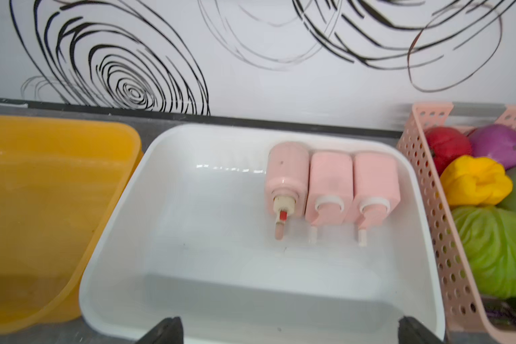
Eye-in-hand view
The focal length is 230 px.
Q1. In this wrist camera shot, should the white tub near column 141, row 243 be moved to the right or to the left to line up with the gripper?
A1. Right.

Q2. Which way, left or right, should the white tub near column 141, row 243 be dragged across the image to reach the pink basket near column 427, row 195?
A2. Right.

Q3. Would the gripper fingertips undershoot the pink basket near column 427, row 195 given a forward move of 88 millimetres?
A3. Yes.

